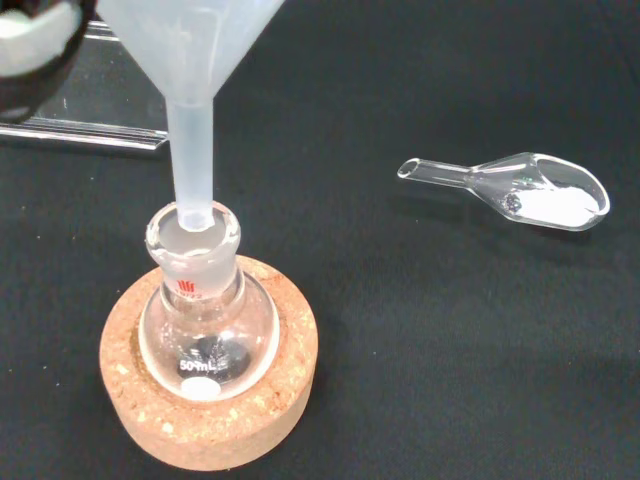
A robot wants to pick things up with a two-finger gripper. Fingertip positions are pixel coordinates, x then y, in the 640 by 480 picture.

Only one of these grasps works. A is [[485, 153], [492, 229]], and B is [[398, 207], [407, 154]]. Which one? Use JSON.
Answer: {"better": "A", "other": "off_balance"}

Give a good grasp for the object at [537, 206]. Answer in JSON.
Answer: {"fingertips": [[506, 150], [509, 239]]}

